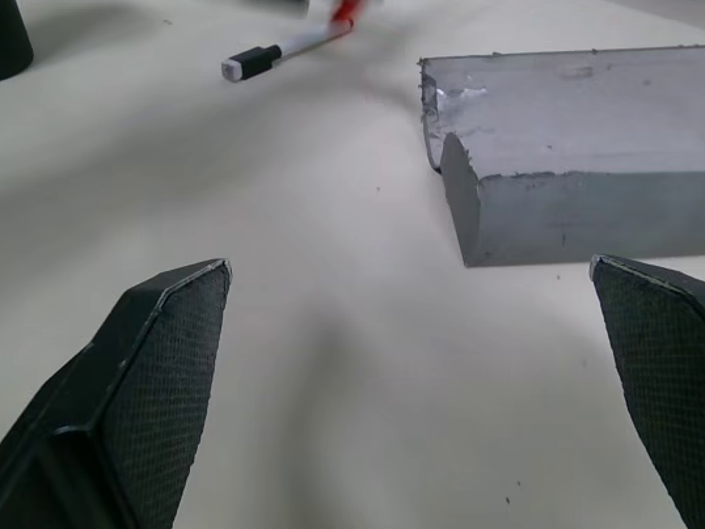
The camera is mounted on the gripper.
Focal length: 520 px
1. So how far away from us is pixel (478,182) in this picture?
17.6cm
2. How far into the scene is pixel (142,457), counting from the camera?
6.5cm
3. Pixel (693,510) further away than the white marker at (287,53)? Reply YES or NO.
NO
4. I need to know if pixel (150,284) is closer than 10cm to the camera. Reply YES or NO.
YES
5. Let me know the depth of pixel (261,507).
12.8cm
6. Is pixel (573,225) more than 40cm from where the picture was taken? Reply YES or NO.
NO
